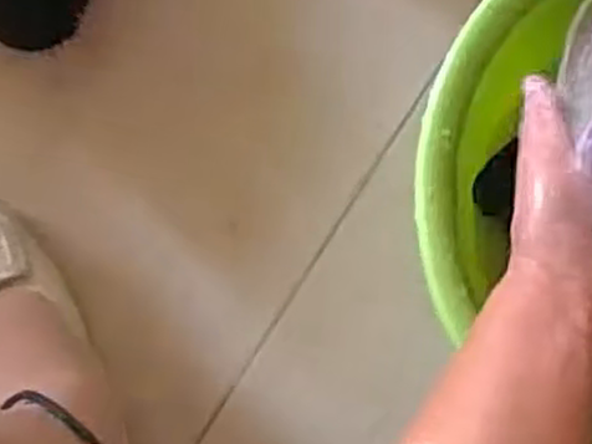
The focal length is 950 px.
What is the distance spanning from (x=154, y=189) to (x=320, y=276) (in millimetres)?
131

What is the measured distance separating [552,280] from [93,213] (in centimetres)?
37.2

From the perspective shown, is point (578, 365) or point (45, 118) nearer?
point (578, 365)

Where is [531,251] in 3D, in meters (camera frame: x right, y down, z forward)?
(0.100, 0.012, 0.401)

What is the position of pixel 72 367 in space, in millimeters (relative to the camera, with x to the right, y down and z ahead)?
(-142, 92, 624)

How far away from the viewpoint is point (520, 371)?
370 millimetres

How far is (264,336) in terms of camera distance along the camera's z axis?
65.6 cm

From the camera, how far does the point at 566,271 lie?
392mm

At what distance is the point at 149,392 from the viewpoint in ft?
2.078

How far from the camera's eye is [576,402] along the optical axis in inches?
14.53

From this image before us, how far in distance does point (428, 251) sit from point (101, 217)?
0.854 feet

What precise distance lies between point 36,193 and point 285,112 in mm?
184

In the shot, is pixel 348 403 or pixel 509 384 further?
pixel 348 403

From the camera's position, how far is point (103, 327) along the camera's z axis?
0.635 meters

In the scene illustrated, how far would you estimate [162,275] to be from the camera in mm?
651

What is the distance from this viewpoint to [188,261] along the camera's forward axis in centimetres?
65.5

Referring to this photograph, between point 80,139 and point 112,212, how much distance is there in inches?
2.42

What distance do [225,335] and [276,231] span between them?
0.078 metres

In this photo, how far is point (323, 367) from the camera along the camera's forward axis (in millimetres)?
656

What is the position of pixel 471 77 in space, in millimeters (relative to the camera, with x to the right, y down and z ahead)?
(99, -81, 525)

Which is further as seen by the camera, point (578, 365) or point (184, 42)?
point (184, 42)
